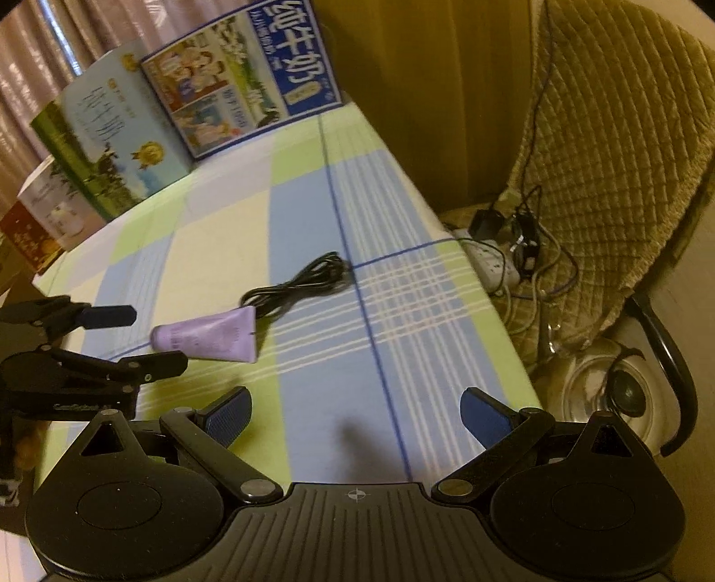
- Which lies at the greater depth: point 334,187 or point 99,196? Tell me briefly.
- Of the two, point 334,187 and point 99,196, the farther is point 99,196.
- How far away from the viewer does point 521,125 sit? Tell me briefly.
- The z-distance from the camera to point 521,125 is 709 mm.
- Using depth, how far is point 147,312 from point 398,505? Tell me briefly.
- The direct distance between point 147,312 and point 398,505 works out to 371 mm.
- What's the z-distance of point 510,180 from the camera? Tell me briefly.
- The depth of point 510,180 is 719 mm.
- Which is the more faraway one, point 491,276 or point 398,505? Tell me briefly.
- Of point 491,276 and point 398,505, the more distant from the viewpoint is point 491,276.
- Camera distance of point 147,312? Tell me briefly.
- The range from the camera to point 147,312 is 328 mm.
- How far from point 521,125 is point 334,187? Tell me briefly.
- The estimated distance from point 521,125 to point 334,187 is 638 mm.
- Can you measure point 99,196 to point 491,276? Tell me briefly.
- The segment joining point 99,196 and point 491,276 has a length of 733 mm.
